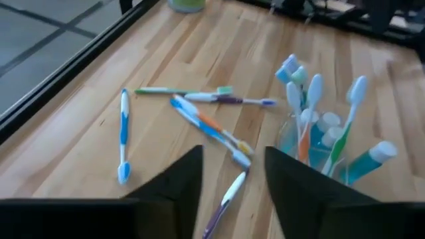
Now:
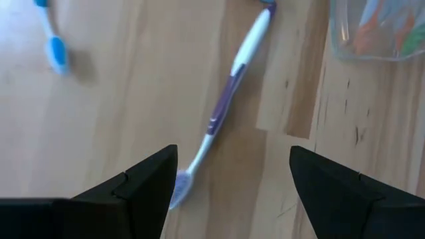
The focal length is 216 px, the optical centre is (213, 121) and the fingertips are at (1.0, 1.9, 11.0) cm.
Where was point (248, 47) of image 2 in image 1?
[232, 191]
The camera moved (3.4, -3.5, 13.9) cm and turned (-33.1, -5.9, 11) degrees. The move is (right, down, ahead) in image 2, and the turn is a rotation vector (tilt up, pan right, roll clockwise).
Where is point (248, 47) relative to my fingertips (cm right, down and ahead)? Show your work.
In image 1: (232, 191)
Lens distortion: small
Without the rotation = (232, 191) rotated by (33.1, 5.9, -11) degrees = (256, 56)
Disparity in y = 56 − 47 = 9 px, too small to triangulate
Depth ≈ 17.7 cm
Right of the camera = (x − centre x) × depth ÷ focal length = (248 − 213) × 17.7 ÷ 216 = 2.9 cm
Down from the camera = (y − centre y) × depth ÷ focal length = (47 − 121) × 17.7 ÷ 216 = -6.1 cm
From the fingertips = (right, down, depth) − fingertips = (2.9, -6.1, 17.7) − (1.0, 1.9, 11.0) = (1.9, -8.0, 6.7) cm
Would the fingertips close on that exact spot? no
